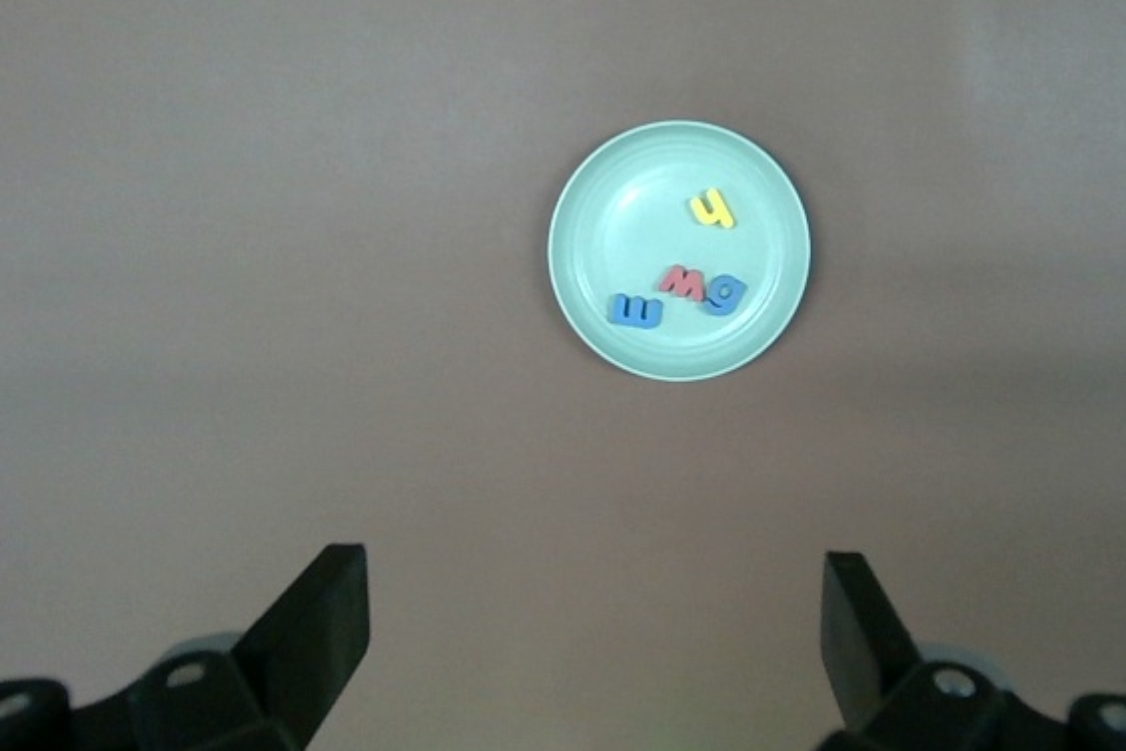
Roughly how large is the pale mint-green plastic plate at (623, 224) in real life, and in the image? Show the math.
Actual size ≈ 19.9 cm
Opposite edges: (621, 367), (737, 135)
Size in the image = √((737 - 621)² + (367 - 135)²) = 259 px
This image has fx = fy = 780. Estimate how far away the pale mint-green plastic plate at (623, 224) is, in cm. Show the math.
Distance from the camera = focal length · actual size / size in the image = 780 · 19.9 / 259 = 59.9 cm
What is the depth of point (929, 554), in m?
0.645
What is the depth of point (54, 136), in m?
0.623
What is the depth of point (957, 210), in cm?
60.0
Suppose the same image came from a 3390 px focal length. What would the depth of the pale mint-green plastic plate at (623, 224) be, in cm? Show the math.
Distance from the camera = focal length · actual size / size in the image = 3390 · 19.9 / 259 = 260.5 cm
